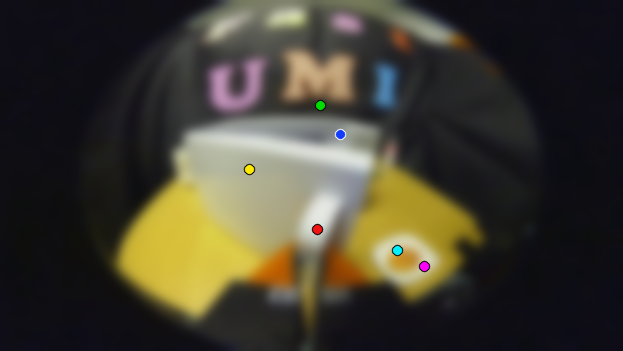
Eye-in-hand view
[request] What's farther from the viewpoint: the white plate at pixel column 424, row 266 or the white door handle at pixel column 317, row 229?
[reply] It's the white plate.
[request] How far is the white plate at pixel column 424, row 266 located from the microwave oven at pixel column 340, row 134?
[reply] Around 0.365 metres.
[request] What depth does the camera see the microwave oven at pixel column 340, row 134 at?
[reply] 0.304 metres from the camera.
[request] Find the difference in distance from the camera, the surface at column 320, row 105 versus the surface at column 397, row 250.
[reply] About 0.365 metres further away.
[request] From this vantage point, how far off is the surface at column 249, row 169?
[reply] Looks like 0.146 metres.
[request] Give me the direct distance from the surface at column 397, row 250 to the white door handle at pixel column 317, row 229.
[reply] It's about 0.259 metres.
